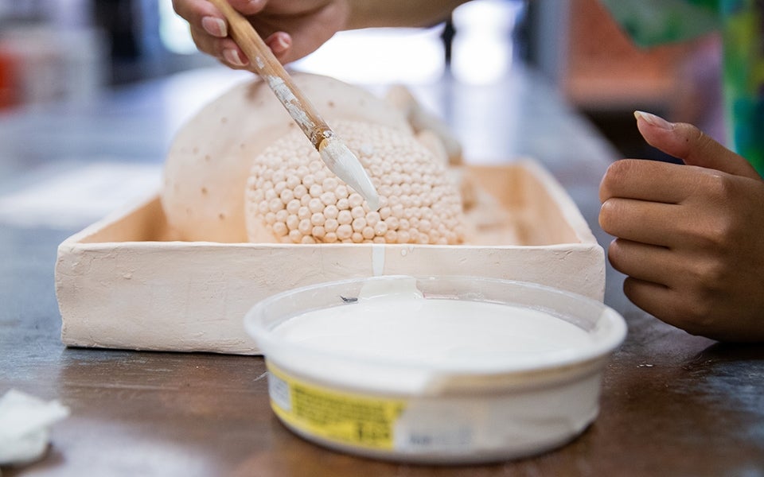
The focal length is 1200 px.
<question>In the actual world, the clay sculpture with beads @ 294,183 is how far from the yellow label @ 334,412, in centimeters? Reply in plain English.</question>
<answer>Roughly 16.3cm in a straight line.</answer>
<question>I need the length of the clay tray. Report lengths in centimeters. Reply in plain English.</question>
<answer>About 23.5cm, I think.</answer>
<question>How much is the distance from the plastic tub of glaze @ 435,365 to the clay tray @ 231,280, in centimeters? Reply in plain English.</question>
<answer>Estimated: 14.6cm.</answer>
<question>As seen in the photo, which lies farther from the camera: the clay tray or the plastic tub of glaze? Reply in plain English.</question>
<answer>The clay tray, it's more distant.</answer>
<question>how long is the thing, the clay sculpture with beads
Report lengths in centimeters. Reply in plain English.</question>
<answer>It's about 15.2cm long.</answer>
